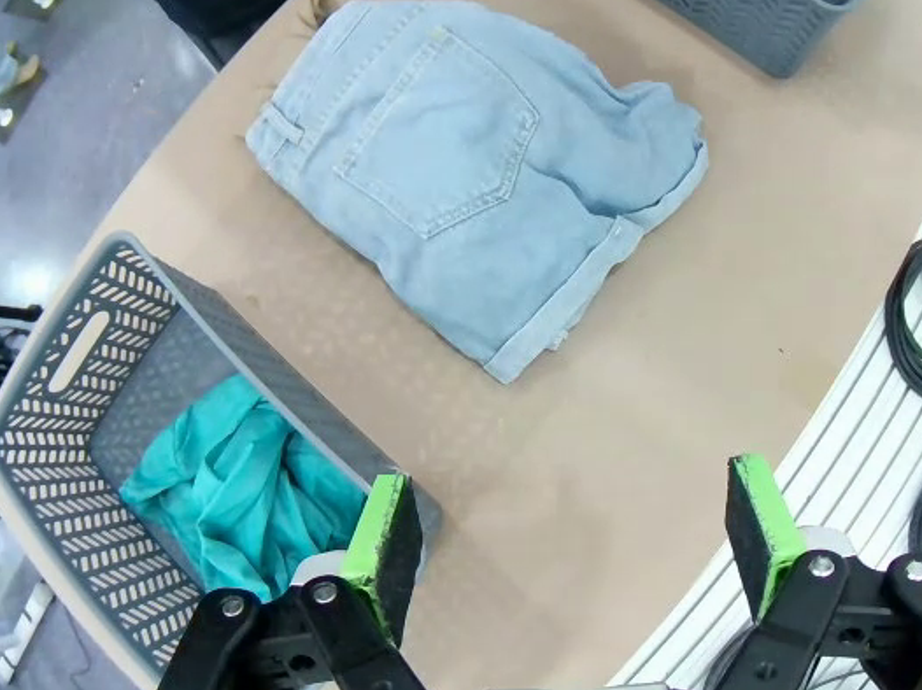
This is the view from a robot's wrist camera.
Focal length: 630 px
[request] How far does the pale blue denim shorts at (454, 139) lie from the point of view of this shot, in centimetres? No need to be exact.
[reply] 42 centimetres
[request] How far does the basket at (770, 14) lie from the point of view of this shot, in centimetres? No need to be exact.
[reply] 45 centimetres
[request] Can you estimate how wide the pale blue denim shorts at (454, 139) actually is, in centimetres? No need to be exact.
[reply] 21 centimetres
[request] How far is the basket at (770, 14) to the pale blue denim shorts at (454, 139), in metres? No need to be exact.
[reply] 0.26 metres
